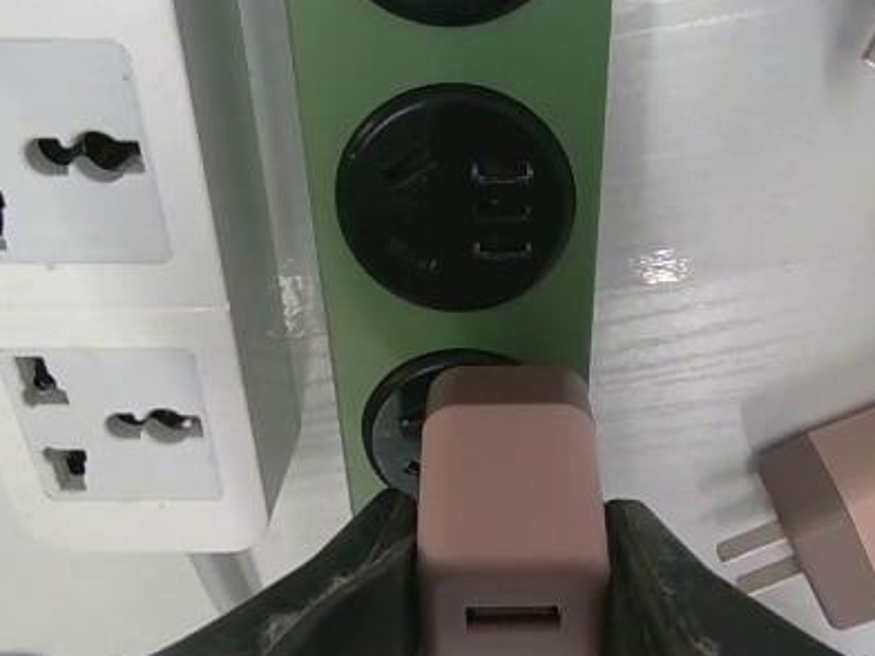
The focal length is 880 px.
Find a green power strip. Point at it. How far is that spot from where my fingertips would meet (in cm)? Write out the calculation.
Where the fingertips would meet: pixel (512, 504), depth ≈ 14.9 cm
Green power strip: pixel (541, 54), depth ≈ 12.3 cm
Forward = object depth − fingertip depth = 12.3 − 14.9 = -2.6 cm
Right of the fingertips ≈ 0.4 cm
Down from the fingertips ≈ -6.7 cm
Distance = √(forward² + right² + down²) = √((-2.6)² + 0.4² + (-6.7)²) = 7.2 cm
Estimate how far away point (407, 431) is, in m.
0.158
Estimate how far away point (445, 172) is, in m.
0.131
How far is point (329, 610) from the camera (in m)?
0.082
